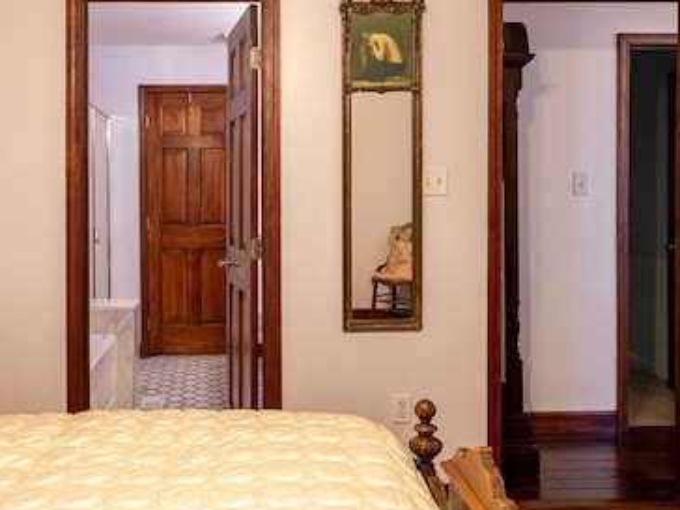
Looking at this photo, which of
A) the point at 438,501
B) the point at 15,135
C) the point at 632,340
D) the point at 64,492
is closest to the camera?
the point at 64,492

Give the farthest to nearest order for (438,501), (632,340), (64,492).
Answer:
(632,340) → (438,501) → (64,492)

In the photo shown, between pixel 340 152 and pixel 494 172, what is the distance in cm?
62

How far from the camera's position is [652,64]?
5985 mm

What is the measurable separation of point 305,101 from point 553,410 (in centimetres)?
226

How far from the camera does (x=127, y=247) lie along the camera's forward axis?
6.47m

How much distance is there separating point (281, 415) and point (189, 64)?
4685mm

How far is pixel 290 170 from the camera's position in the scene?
10.7 feet

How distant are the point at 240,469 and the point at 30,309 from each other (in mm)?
1781

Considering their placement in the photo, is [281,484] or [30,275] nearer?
[281,484]

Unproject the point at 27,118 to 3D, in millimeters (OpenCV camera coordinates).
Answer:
(-1237, -538, 3128)

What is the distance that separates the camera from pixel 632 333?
6.23 metres

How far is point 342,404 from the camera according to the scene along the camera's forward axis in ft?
11.0

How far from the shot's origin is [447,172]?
11.0 feet

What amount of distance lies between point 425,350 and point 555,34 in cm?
200

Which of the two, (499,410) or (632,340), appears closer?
(499,410)

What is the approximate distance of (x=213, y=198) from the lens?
21.4ft

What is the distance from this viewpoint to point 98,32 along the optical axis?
18.1 ft

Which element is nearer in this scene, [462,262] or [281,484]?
[281,484]

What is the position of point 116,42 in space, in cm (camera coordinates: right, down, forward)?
(-164, -157, 585)

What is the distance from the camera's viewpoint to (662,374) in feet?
19.5

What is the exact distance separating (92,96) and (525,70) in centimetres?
348

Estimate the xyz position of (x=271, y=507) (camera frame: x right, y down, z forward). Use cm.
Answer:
(-13, 47, 155)
